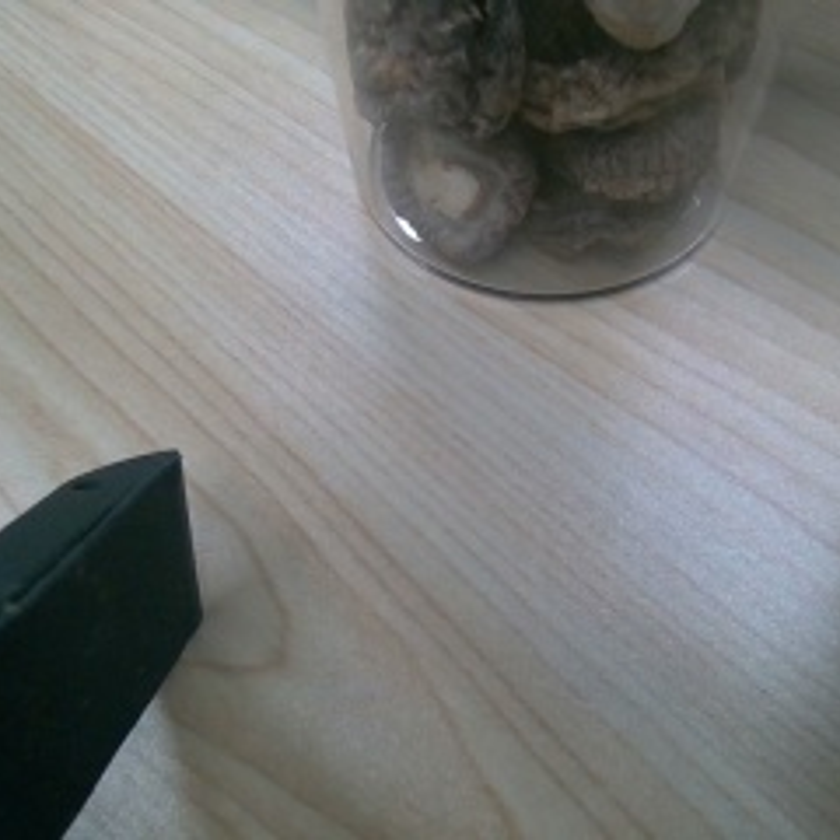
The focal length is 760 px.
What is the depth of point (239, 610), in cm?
9.6
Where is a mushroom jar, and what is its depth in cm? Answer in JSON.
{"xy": [547, 113], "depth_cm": 9.2}
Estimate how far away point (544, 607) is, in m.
0.096
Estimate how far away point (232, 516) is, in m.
0.102
